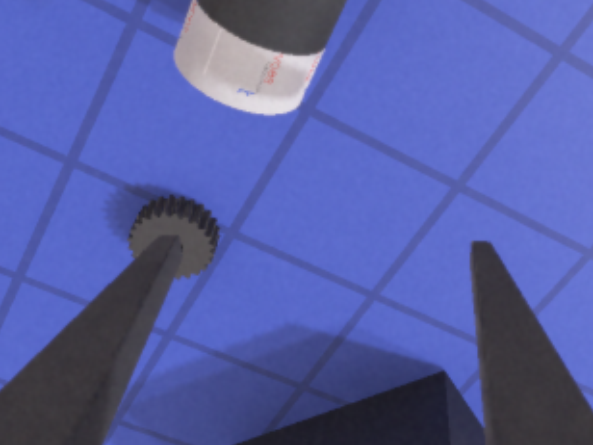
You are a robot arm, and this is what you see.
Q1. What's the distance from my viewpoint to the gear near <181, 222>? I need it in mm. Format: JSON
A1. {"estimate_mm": 233}

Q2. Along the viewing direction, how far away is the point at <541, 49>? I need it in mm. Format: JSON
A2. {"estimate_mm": 197}

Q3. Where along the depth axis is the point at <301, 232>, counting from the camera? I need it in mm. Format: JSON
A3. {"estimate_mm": 243}

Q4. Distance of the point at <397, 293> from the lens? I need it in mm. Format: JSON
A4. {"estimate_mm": 254}

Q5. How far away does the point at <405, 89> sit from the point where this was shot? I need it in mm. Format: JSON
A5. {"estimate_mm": 209}

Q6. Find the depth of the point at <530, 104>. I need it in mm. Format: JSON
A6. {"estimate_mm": 207}

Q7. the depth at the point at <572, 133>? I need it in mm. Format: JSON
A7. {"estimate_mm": 211}

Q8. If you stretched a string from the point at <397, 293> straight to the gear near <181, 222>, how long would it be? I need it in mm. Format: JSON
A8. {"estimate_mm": 74}

